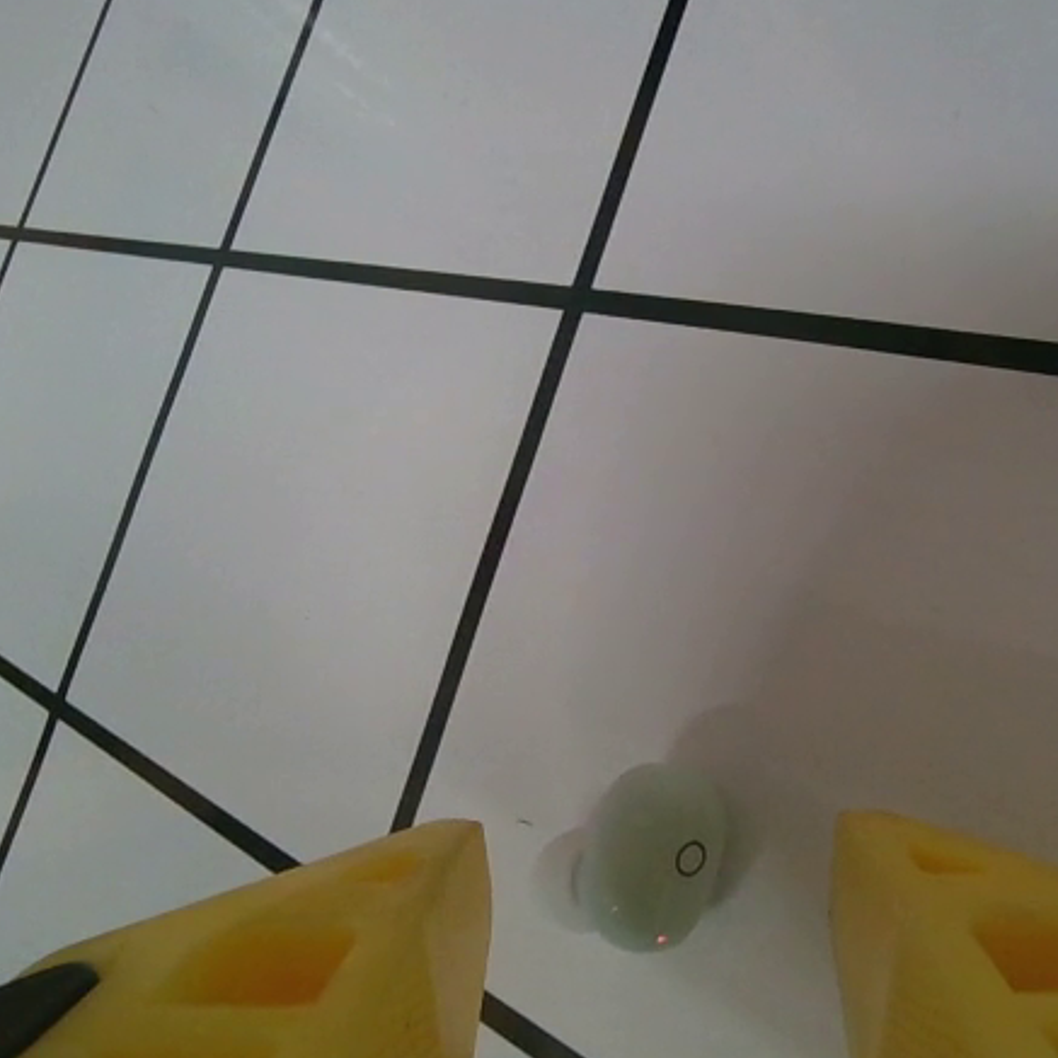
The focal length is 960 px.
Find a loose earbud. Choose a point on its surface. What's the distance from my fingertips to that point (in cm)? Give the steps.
Where the fingertips would meet: at (659, 866), depth ~ 9.3 cm
Loose earbud: at (654, 867), depth ~ 10.9 cm
Ahead = object depth - fingertip depth = 10.9 - 9.3 = 1.6 cm
Right of the fingertips ~ 0.0 cm
Down from the fingertips ~ 0.6 cm
Distance = sqrt(ahead**2 + right**2 + down**2) = sqrt(1.6**2 + 0.0**2 + 0.6**2) = 1.7 cm
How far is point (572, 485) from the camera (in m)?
0.142
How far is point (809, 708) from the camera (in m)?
0.115
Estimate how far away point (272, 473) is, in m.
0.179
